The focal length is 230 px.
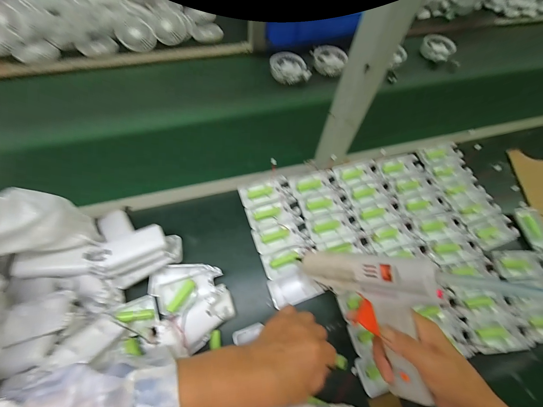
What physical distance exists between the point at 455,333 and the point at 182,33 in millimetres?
907

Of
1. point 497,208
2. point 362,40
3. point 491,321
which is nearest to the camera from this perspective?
point 362,40

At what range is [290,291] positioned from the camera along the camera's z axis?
1.258 feet

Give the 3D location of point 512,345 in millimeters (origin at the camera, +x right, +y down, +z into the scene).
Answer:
(388, 228, 374)

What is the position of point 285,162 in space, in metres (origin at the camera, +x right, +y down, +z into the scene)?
(0.040, -0.121, 0.682)

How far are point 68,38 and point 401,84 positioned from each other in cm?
88.6

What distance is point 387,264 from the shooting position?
27.5 cm

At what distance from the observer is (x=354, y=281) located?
302 millimetres

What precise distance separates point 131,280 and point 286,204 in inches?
11.12

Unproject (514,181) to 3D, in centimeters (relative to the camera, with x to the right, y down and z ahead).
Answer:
(49.8, -4.5, 47.6)

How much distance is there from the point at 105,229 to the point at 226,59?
510 mm

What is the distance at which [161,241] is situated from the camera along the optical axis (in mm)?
365

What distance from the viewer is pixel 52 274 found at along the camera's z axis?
12.79 inches

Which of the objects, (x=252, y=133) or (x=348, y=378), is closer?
(x=348, y=378)

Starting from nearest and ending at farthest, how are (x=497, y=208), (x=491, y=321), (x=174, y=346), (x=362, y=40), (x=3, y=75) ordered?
(x=362, y=40), (x=174, y=346), (x=491, y=321), (x=497, y=208), (x=3, y=75)

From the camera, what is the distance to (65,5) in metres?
0.60

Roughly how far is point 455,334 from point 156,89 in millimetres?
846

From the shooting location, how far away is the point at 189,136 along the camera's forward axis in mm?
625

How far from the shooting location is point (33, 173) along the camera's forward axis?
1.459 ft

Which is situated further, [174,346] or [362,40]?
[174,346]

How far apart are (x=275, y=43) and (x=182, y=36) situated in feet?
0.86

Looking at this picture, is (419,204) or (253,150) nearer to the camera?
(419,204)

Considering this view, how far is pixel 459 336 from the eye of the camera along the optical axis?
0.37 meters
